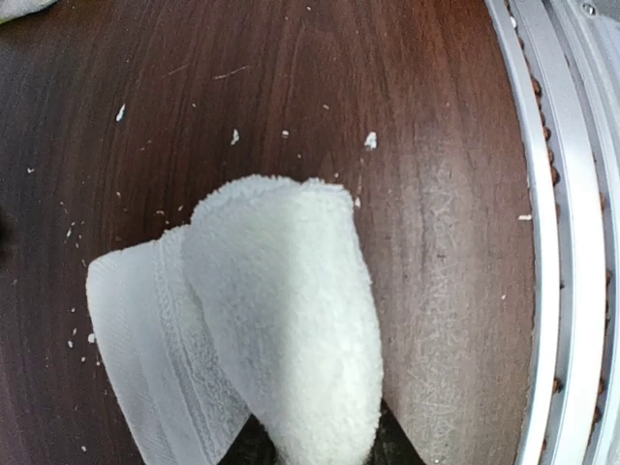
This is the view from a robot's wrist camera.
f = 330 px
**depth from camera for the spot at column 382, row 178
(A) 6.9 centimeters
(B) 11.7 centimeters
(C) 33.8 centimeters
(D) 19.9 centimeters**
B

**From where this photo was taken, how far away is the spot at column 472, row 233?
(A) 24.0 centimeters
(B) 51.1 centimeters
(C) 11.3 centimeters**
C

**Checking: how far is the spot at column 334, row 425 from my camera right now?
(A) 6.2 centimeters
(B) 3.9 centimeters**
A

